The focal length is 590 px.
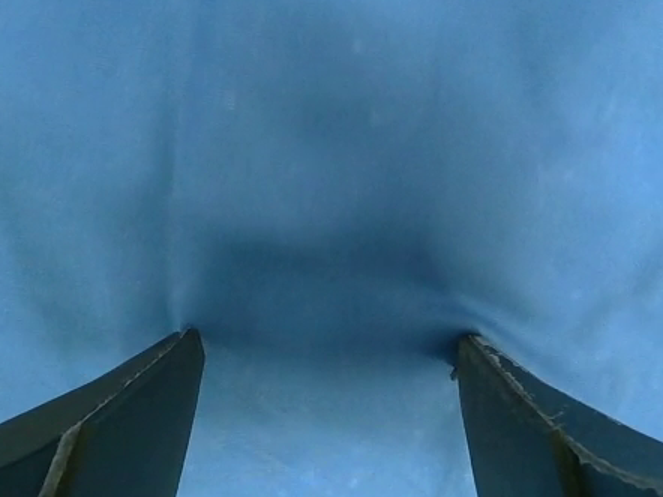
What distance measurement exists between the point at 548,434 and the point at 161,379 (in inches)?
2.92

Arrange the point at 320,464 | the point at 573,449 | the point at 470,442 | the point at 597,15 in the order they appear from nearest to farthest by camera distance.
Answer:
the point at 573,449 → the point at 597,15 → the point at 470,442 → the point at 320,464

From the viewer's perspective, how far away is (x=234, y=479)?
0.16 m

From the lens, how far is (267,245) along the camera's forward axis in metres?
0.13

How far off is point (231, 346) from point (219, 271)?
20mm

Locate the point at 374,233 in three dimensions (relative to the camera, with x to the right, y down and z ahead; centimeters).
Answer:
(1.0, -0.3, 13.1)

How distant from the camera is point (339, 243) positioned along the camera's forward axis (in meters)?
0.13

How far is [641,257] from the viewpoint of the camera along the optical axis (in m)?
0.13

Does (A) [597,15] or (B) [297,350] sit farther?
(B) [297,350]

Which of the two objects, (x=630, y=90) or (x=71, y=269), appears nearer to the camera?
(x=630, y=90)

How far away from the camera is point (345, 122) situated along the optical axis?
121 mm

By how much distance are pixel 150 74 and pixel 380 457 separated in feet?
0.36

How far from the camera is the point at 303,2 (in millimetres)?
113

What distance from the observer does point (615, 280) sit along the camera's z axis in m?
0.13

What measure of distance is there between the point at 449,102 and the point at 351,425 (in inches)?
3.35

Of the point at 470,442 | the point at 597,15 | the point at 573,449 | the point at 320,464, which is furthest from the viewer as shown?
the point at 320,464

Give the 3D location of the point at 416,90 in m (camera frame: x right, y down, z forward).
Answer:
(0.017, -0.032, 0.118)

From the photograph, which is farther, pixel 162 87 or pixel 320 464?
pixel 320 464

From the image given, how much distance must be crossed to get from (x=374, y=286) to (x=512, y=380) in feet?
0.14

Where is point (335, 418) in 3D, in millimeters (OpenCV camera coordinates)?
(1, 44, 152)

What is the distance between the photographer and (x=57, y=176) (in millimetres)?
131

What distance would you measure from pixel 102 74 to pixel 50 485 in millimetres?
81

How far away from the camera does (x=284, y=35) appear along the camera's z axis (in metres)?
0.12
